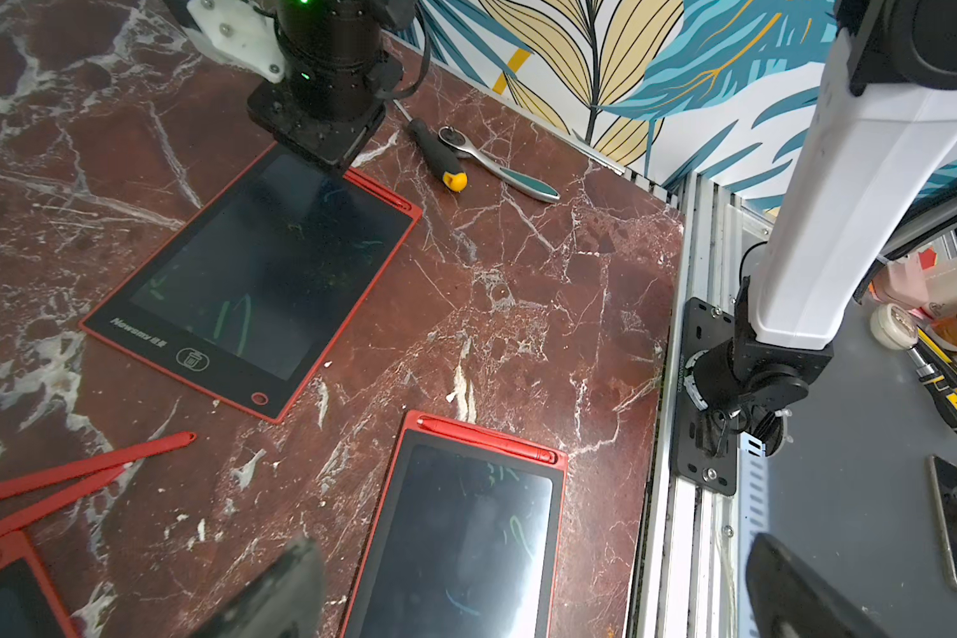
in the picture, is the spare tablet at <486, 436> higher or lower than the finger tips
higher
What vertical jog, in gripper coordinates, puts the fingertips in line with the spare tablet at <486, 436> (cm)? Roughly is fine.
16 centimetres down
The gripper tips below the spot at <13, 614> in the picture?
no
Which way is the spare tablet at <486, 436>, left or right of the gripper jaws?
left
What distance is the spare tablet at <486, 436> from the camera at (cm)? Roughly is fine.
approximately 36 centimetres
